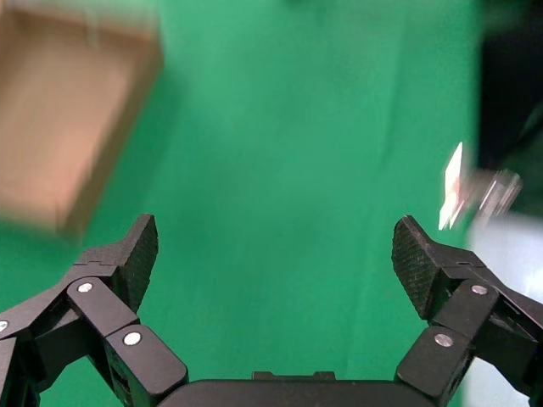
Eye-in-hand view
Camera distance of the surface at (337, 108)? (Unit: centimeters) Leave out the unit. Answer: 42.5
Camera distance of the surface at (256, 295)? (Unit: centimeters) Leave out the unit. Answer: 33.5
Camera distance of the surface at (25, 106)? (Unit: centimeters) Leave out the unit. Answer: 39.3
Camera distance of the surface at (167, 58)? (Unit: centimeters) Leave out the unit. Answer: 43.5
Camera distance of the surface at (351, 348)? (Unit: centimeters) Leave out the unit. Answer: 32.4
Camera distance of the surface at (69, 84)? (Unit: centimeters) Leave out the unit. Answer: 40.7
